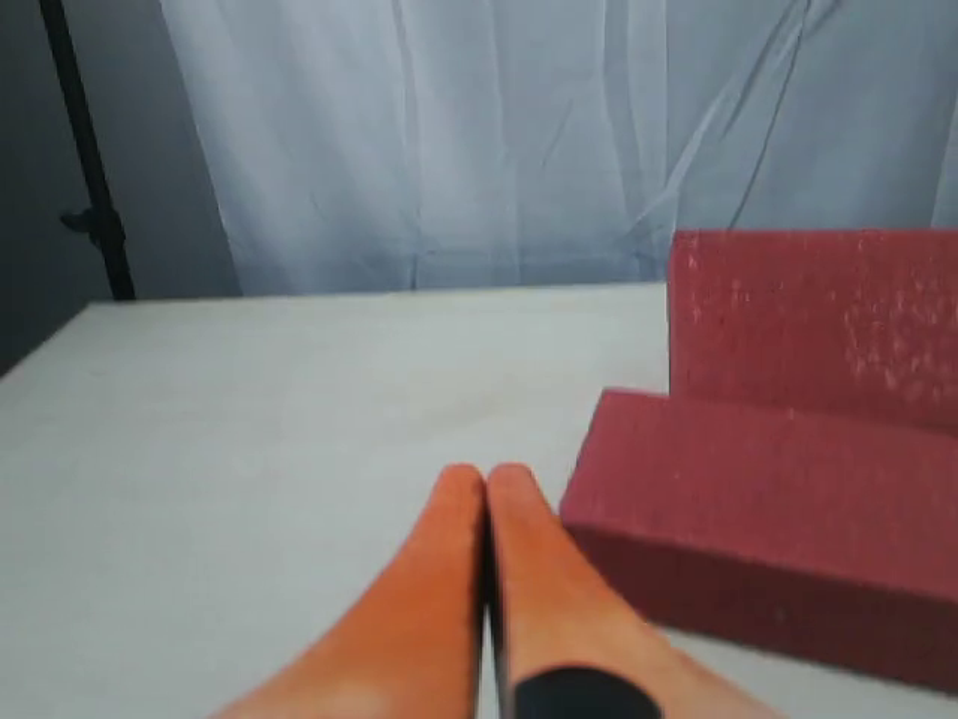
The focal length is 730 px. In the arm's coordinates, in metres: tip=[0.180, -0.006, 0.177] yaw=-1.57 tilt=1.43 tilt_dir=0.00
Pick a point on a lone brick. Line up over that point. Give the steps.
Lone brick: pixel (764, 539)
Spot straight below the gripper: below the image
Gap right in the image ≈ 0.122 m
Gap up in the image ≈ 0.151 m
Image right, in the arm's axes = (cos(yaw), sin(yaw)) = (cos(-1.57), sin(-1.57)) = (0.001, -1.000)
Image up, in the arm's axes = (-sin(yaw), cos(yaw)) = (1.000, 0.001)
Move = gap right × image right + gap up × image up = 0.122 × (0.001, -1.000) + 0.151 × (1.000, 0.001) = (0.151, -0.122) m
Goal = tip + move = (0.180, -0.006) + (0.151, -0.122) = (0.331, -0.128) m
Length of the move = √(0.151² + (-0.122)²) = 0.194 m
Lined up before moving (within 0.02 m)? 0.194 ≥ 0.02, so no
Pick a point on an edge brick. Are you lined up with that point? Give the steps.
Edge brick: pixel (816, 331)
Spot straight below the gripper: below the image
Gap right in the image ≈ 0.198 m
Gap up in the image ≈ 0.297 m
Image right, in the arm's axes = (cos(yaw), sin(yaw)) = (cos(-1.57), sin(-1.57)) = (0.001, -1.000)
Image up, in the arm's axes = (-sin(yaw), cos(yaw)) = (1.000, 0.001)
Move = gap right × image right + gap up × image up = 0.198 × (0.001, -1.000) + 0.297 × (1.000, 0.001) = (0.297, -0.198) m
Goal = tip + move = (0.180, -0.006) + (0.297, -0.198) = (0.477, -0.204) m
Length of the move = √(0.297² + (-0.198)²) = 0.357 m
Lined up (within 0.02 m)? 0.357 ≥ 0.02, so no
